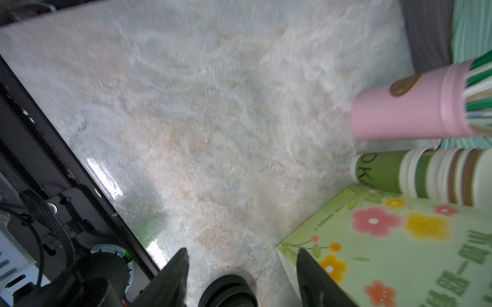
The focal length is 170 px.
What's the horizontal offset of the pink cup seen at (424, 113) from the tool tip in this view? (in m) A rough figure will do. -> 0.28 metres to the right
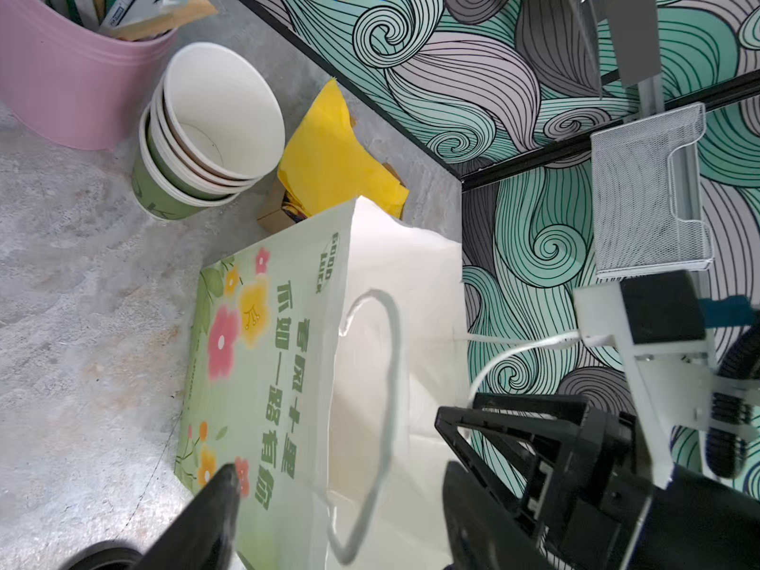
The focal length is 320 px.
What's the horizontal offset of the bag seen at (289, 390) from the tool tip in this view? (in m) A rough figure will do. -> 0.03 metres to the left
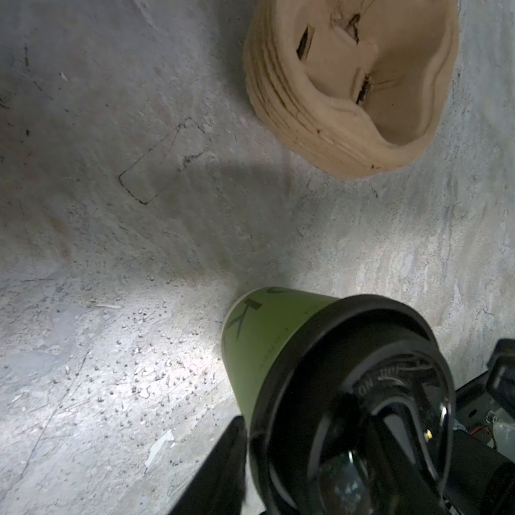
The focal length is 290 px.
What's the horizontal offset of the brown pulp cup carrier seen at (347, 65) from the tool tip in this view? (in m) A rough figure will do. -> 0.03 metres to the right
